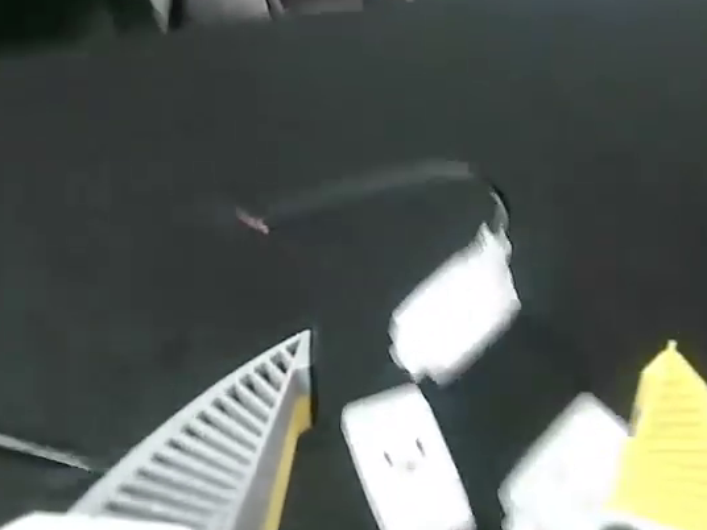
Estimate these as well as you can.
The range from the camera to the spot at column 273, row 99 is 355 millimetres.
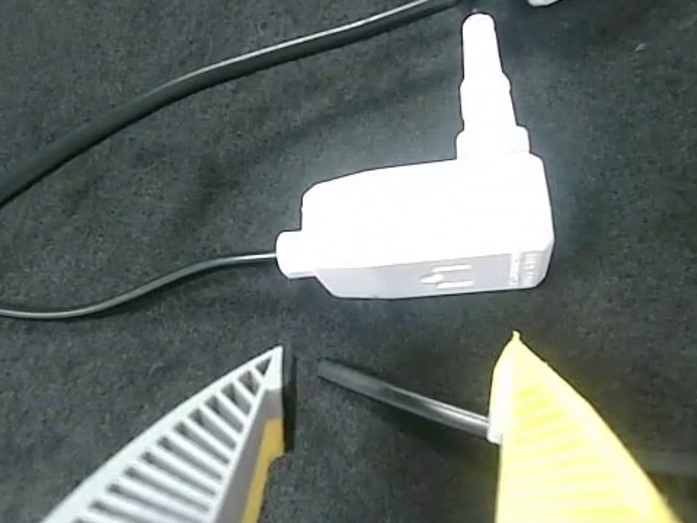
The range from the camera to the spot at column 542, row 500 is 93 millimetres.
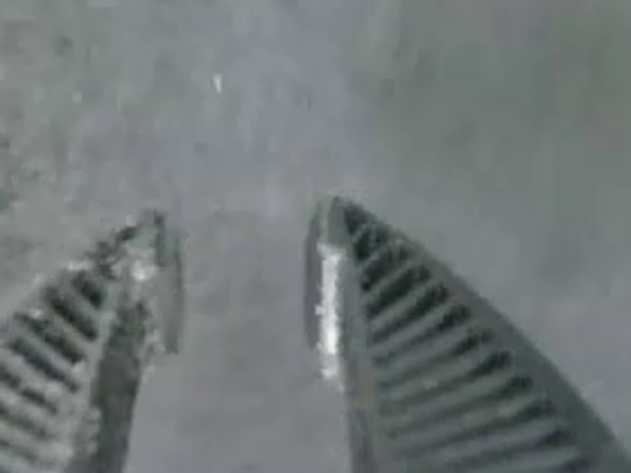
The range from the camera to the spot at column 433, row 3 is 149 millimetres.
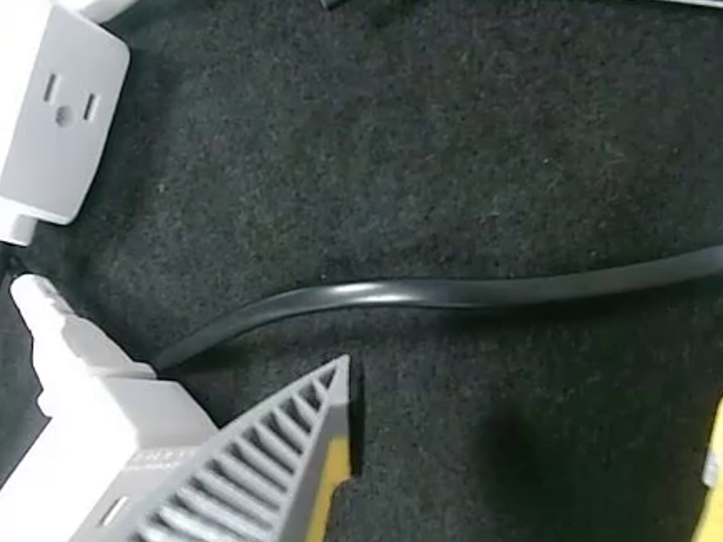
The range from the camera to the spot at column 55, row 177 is 192 millimetres.
